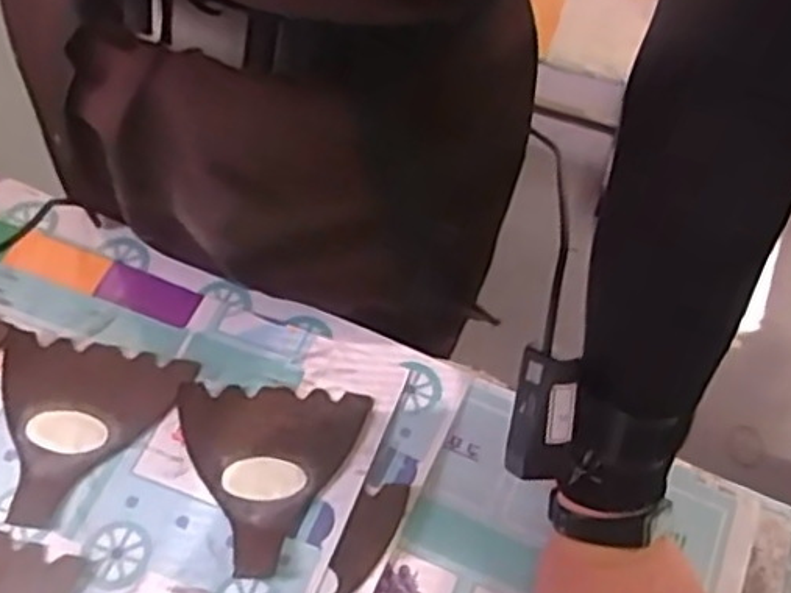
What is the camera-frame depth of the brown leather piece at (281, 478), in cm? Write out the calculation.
Edge pixels: (176, 407), (372, 407)
Actual size parallel to the image plane ≈ 12.1 cm
Apparent size = 372 - 176 = 196 px
Focal length ≈ 880 px
Distance from the camera = focal length · actual size / apparent size = 880 · 12.1 / 196 = 54.3 cm
